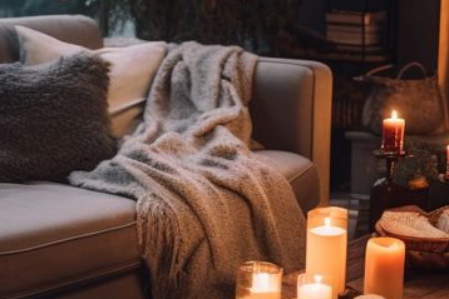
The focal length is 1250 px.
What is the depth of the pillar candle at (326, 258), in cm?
249.6
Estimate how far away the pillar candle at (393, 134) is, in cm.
285.4
